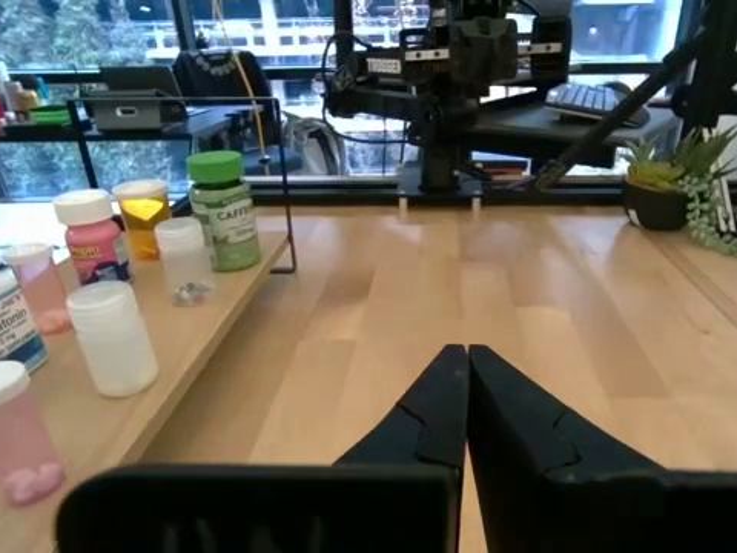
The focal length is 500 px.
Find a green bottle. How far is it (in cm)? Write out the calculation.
Position in the image: (221, 201)
Opposite edges: (209, 152), (236, 269)
Apparent size = sqrt((236 - 209)^2 + (269 - 152)^2) = 120 px
Real size: about 10.3 cm
Depth = focal length * real size / apparent size = 500 * 10.3 / 120 = 42.9 cm
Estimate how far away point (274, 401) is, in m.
0.34
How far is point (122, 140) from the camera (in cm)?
210.0
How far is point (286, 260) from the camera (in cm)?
56.1
